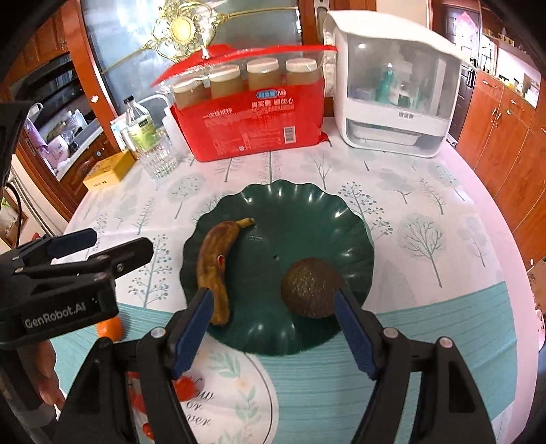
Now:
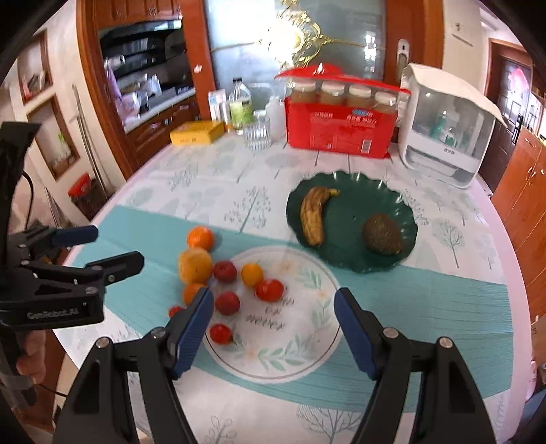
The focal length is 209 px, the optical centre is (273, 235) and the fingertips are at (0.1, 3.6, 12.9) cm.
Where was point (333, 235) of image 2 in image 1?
[246, 299]
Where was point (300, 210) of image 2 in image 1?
[196, 272]
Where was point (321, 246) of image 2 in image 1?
[227, 326]
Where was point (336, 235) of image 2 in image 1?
[251, 296]
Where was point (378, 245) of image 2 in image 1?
[308, 308]
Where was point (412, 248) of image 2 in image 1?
[369, 284]
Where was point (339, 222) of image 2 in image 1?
[253, 273]
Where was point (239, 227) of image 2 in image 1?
[142, 301]
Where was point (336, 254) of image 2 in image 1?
[249, 334]
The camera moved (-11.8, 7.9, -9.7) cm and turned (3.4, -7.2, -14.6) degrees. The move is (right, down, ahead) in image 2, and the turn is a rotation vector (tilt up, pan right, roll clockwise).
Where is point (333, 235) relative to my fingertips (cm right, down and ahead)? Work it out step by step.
Match in image 1: (246, 299)
Lens distortion: small
With the camera's turn undone = (246, 299) rotated by (-3.4, 7.2, 14.6) degrees = (255, 306)
Shift in x = 255 - 333 = -78 px
Pixels from centre = 255 - 273 = -18 px
Depth = (focal length * move right - pixels from centre * move ahead) / shift = (209 * (-11.8) - (-18) * (-9.7)) / (-78) = (-2466.2 - 174.6) / (-78) = -2640.8 / (-78) = 33.9 cm
Right of the camera ≈ 10.0 cm
Down from the camera ≈ 0.1 cm
From the fingertips = (right, down, depth) - fingertips = (10.0, 0.1, 33.9) - (0.1, 3.6, 12.9) = (9.9, -3.5, 21.0) cm
Would closing now pinch that exact spot? no
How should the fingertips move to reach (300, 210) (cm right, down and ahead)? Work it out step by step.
Match in image 1: (196, 272)
Lens distortion: small
With the camera's turn undone = (196, 272) rotated by (-3.4, 7.2, 14.6) degrees = (216, 266)
Shift in x = 216 - 300 = -84 px
Pixels from centre = 216 - 273 = -57 px
Depth = (focal length * move right - pixels from centre * move ahead) / shift = (209 * (-11.8) - (-57) * (-9.7)) / (-84) = (-2466.2 - 552.9) / (-84) = -3019.1 / (-84) = 35.9 cm
Right of the camera = (x - centre x) * depth / focal length = (300 - 273) * 35.9 / 209 = 4.6 cm
Down from the camera = (y - centre y) * depth / focal length = (210 - 235) * 35.9 / 209 = -4.3 cm
From the fingertips = (right, down, depth) - fingertips = (4.6, -4.3, 35.9) - (0.1, 3.6, 12.9) = (4.5, -7.9, 23.0) cm
Would closing now pinch that exact spot? no
